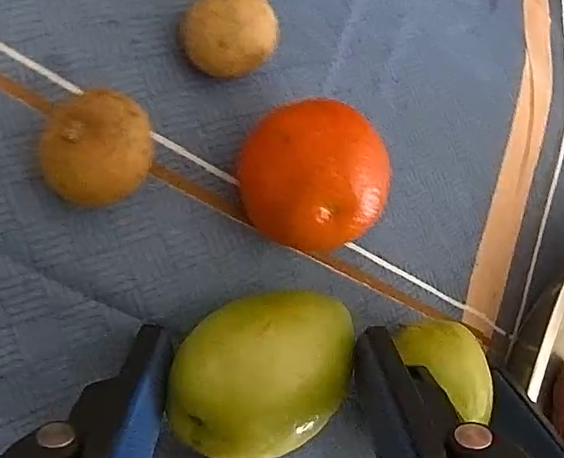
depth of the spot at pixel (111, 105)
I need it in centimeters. 10.0 centimetres
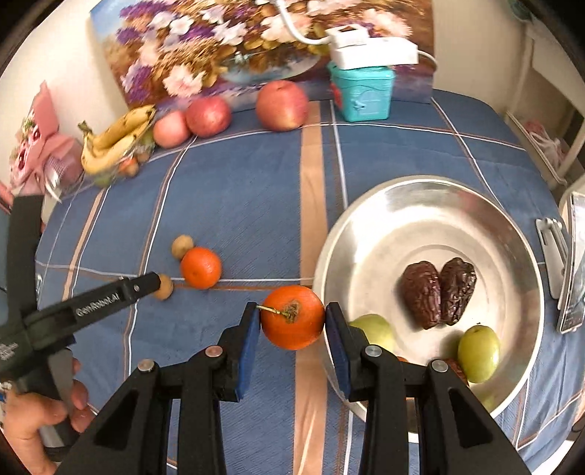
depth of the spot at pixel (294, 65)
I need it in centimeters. 28.5 centimetres
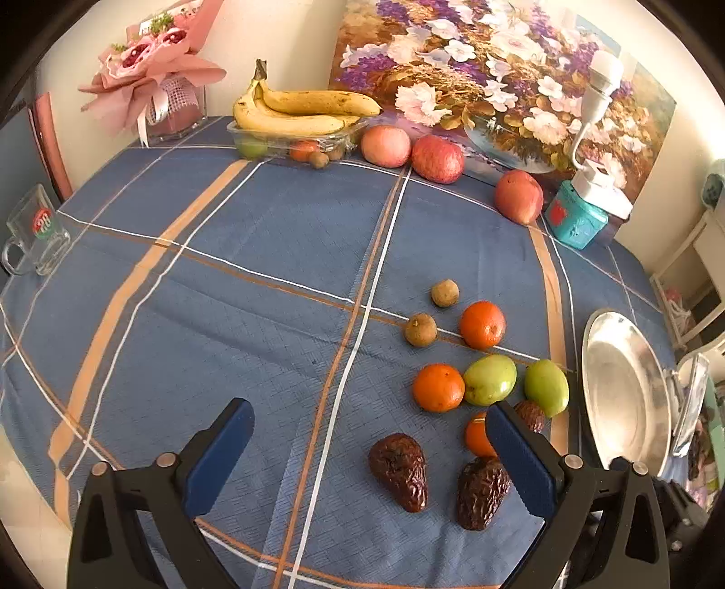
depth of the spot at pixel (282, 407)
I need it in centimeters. 17.7 centimetres
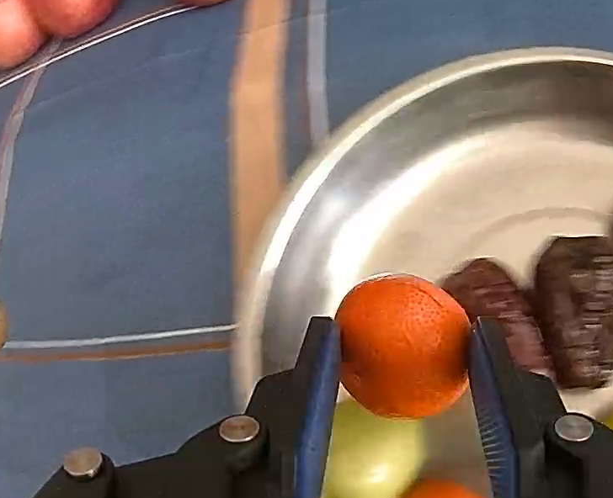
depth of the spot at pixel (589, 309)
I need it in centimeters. 14.8 centimetres
